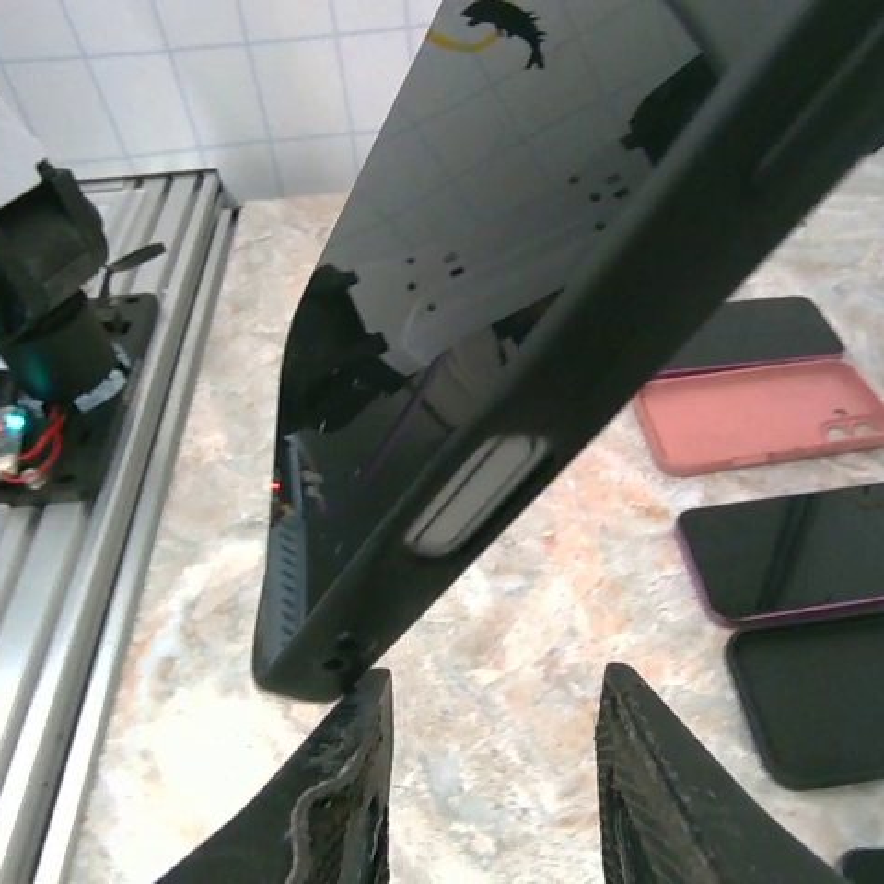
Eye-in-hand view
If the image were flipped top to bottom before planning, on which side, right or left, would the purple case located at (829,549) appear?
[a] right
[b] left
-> a
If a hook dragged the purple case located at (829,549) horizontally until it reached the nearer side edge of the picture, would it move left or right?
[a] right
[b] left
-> a
